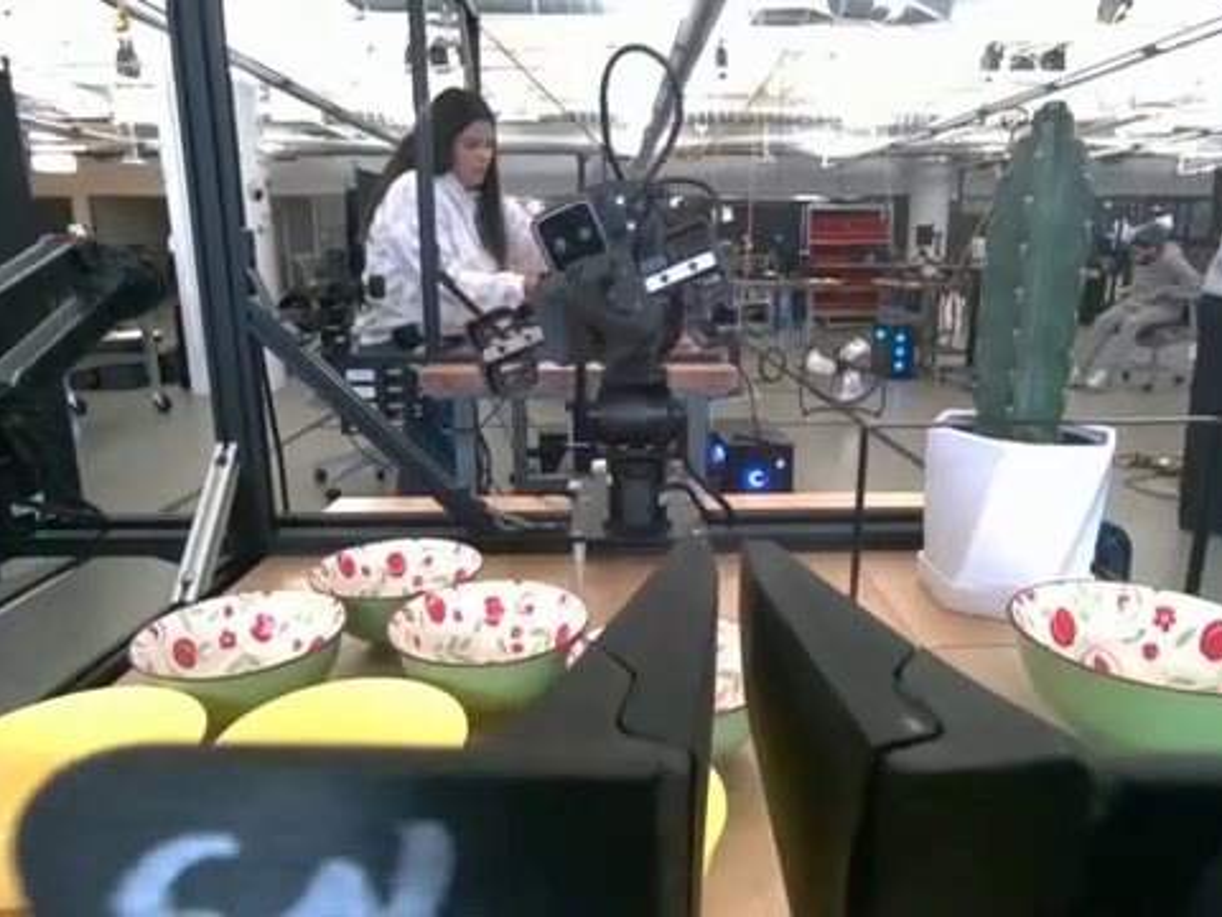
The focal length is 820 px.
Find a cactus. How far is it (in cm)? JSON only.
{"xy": [1039, 238], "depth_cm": 54.2}
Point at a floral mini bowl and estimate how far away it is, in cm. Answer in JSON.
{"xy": [378, 574], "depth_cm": 60.1}
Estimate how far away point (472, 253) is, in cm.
196.5
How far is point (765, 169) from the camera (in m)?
4.144
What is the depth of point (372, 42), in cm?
372.8
